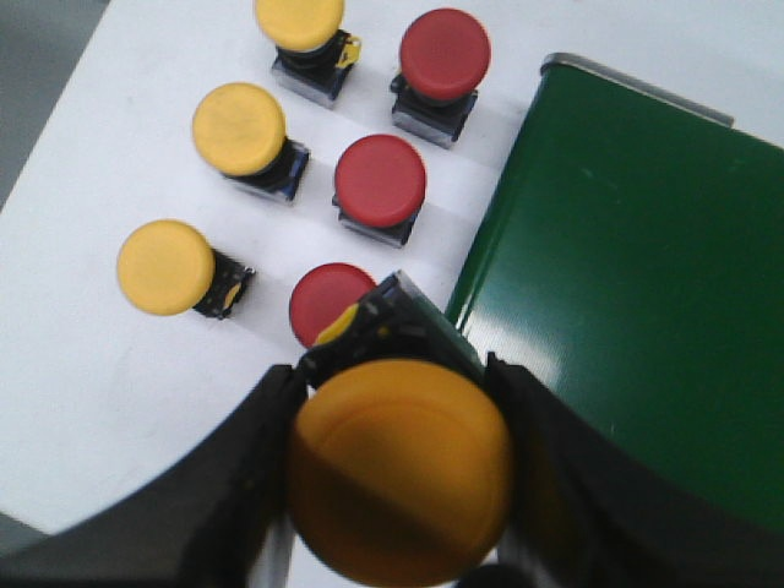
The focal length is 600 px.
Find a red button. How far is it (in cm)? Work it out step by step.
Position in the image: (380, 174)
Edge pixels: (380, 135), (380, 227)
Size in the image = 227 - 135 = 92 px
Real size: about 3.8 cm
Distance = focal length * real size / size in the image = 600 * 3.8 / 92 = 24.8 cm
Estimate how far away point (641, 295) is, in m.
0.245
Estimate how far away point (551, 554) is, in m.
0.085
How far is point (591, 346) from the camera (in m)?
0.243
